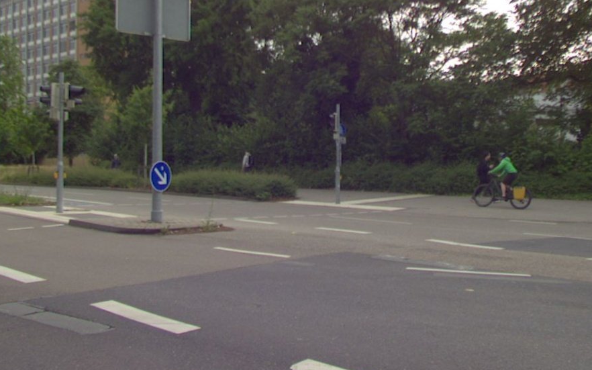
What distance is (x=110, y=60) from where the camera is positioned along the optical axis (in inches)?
1762

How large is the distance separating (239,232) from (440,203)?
520 inches

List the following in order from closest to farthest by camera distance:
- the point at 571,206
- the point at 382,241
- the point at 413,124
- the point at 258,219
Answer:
the point at 382,241 < the point at 258,219 < the point at 571,206 < the point at 413,124

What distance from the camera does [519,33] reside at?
31.8m

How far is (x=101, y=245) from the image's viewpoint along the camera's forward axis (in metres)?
11.1

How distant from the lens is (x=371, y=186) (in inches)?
1184

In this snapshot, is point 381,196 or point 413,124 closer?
point 381,196

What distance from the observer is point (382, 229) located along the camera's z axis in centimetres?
1544

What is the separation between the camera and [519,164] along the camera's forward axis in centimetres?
2162

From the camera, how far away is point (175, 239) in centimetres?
1195

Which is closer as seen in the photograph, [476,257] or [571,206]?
[476,257]

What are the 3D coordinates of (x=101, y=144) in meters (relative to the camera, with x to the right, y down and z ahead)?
(-15.80, -3.23, 53.94)

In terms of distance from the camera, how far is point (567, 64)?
1412 inches

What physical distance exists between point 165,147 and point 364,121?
14668 millimetres

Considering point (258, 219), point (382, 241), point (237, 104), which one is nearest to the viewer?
point (382, 241)

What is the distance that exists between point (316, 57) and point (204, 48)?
9.14 meters

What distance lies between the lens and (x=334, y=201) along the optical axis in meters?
26.5

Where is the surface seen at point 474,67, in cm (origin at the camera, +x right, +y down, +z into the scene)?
(811, -521, 3034)

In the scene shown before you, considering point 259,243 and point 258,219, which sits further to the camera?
point 258,219

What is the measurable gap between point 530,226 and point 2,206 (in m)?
14.3

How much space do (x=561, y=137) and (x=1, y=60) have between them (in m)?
67.7

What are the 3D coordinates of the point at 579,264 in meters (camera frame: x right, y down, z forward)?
(3.90, 1.06, 9.33)

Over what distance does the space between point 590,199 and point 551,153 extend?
2.16 meters
